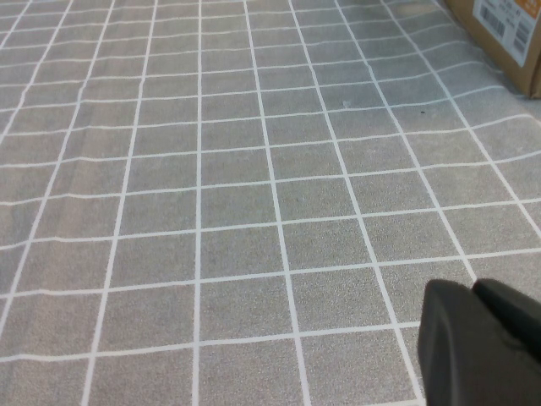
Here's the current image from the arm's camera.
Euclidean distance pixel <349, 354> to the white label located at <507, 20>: 31.8 centimetres.
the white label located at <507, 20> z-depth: 41.4 centimetres.
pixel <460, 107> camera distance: 39.9 centimetres.
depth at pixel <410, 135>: 37.7 centimetres.
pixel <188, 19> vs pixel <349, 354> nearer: Pixel <349, 354>.
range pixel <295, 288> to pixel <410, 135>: 16.5 centimetres.
